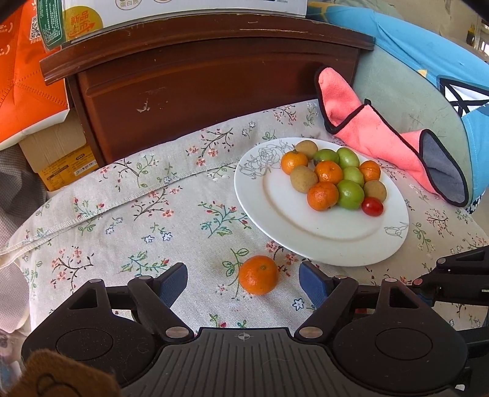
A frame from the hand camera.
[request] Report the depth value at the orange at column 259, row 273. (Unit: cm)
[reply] 15.7 cm
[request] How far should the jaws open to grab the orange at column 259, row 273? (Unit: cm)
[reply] 2.9 cm
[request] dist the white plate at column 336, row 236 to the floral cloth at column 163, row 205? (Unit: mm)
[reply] 175 mm
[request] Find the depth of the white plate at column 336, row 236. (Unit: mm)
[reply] 202 mm
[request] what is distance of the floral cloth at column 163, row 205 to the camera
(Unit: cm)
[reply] 22.8 cm
